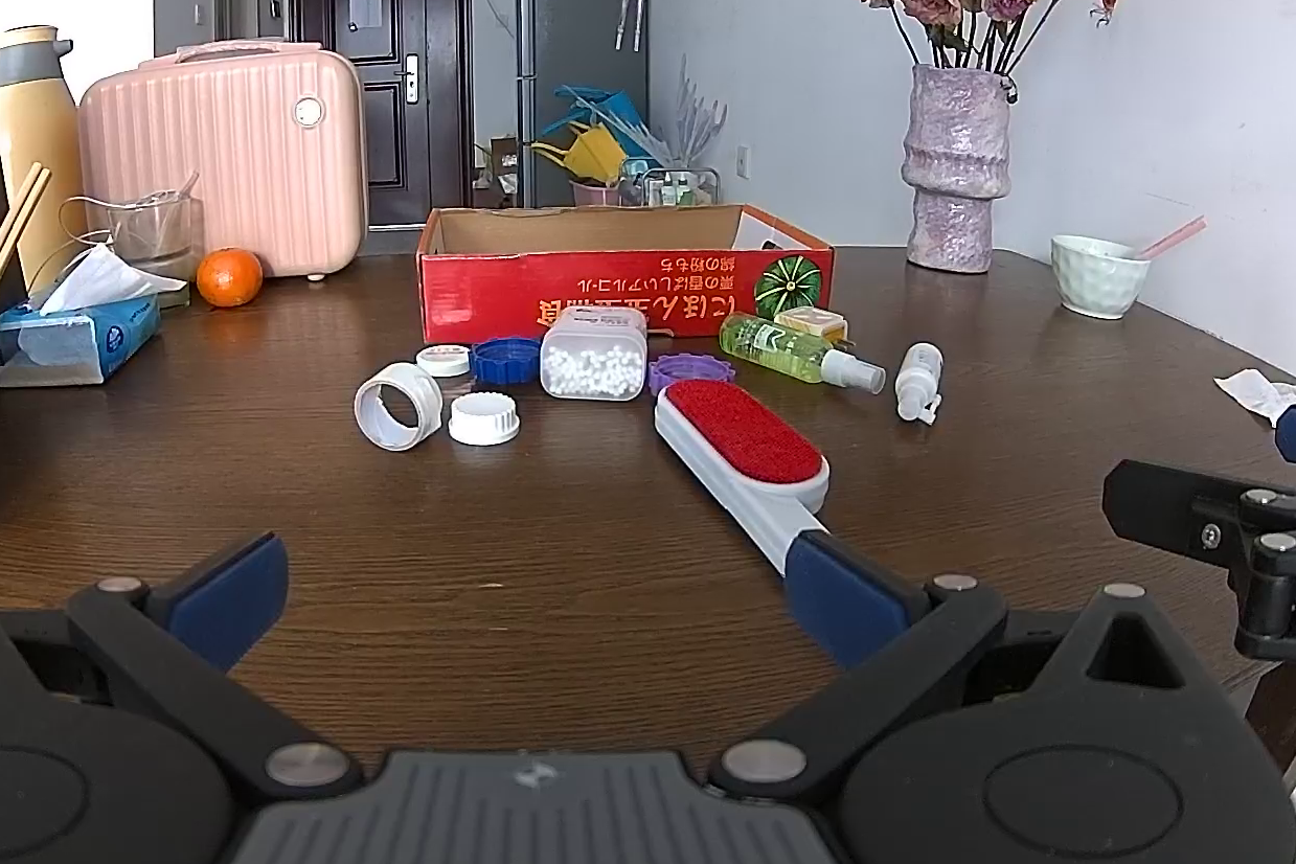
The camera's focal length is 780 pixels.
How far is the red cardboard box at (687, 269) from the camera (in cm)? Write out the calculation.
Real span ≈ 32.3 cm
Endpoints: (419, 277), (832, 266)
Span in the image = sqrt((832 - 419)^2 + (277 - 266)^2) = 413 px
Depth = focal length * real span / span in the image = 780 * 32.3 / 413 = 61.0 cm
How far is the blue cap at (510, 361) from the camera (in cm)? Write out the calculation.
Real span ≈ 4.3 cm
Endpoints: (472, 361), (539, 361)
Span in the image = 539 - 472 = 67 px
Depth = focal length * real span / span in the image = 780 * 4.3 / 67 = 50.1 cm
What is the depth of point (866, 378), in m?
0.47
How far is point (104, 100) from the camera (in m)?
0.68
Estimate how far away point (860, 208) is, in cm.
149.4
